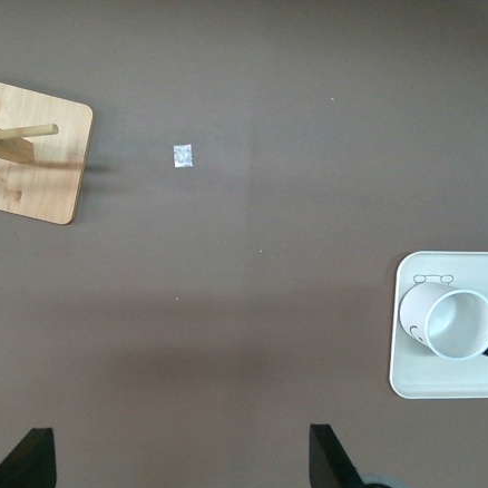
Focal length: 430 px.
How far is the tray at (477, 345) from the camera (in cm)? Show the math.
Real size ≈ 21.8 cm
Opposite edges: (477, 253), (477, 397)
Size in the image = 397 - 253 = 144 px
Distance = focal length * real size / size in the image = 430 * 21.8 / 144 = 65.1 cm
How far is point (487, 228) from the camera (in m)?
0.615
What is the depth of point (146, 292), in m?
0.604
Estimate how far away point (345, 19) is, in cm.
56.7
